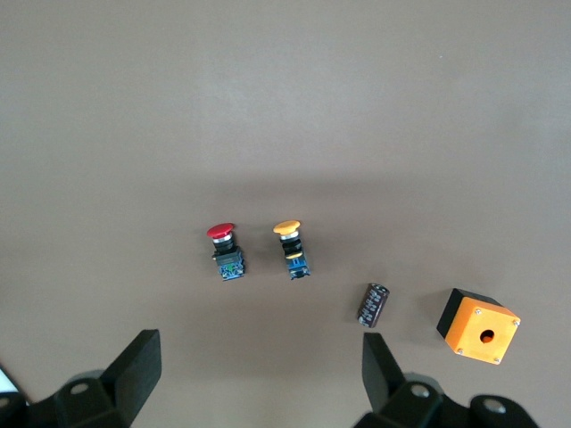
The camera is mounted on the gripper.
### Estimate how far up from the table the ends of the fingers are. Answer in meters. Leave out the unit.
0.348

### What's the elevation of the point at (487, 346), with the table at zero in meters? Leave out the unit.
0.061

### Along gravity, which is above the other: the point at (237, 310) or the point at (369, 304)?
point at (369, 304)

